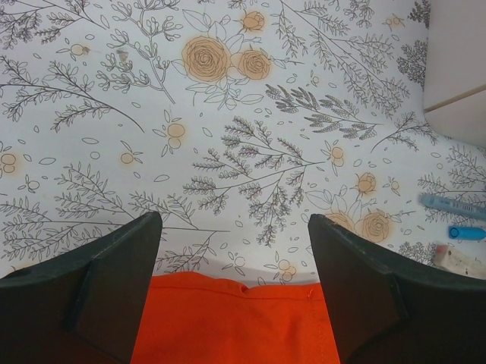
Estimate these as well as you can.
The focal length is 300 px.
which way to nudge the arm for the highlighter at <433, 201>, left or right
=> The answer is right.
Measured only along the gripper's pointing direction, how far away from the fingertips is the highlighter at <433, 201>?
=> About 7.7 cm, forward only.
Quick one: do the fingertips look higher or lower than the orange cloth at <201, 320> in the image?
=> The fingertips are higher in the image.
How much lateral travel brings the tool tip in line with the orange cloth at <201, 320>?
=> Close to 2.1 cm to the left.
